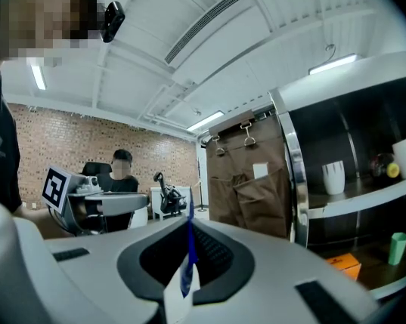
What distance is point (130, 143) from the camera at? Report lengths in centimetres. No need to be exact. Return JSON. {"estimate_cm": 255}
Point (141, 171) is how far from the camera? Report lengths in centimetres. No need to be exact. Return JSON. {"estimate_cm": 265}
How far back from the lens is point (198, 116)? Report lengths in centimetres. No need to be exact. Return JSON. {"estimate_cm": 334}
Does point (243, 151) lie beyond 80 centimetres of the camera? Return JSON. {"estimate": false}
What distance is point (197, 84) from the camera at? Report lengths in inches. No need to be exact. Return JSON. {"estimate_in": 82}
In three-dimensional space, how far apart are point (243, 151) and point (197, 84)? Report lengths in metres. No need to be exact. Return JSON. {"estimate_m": 2.36}
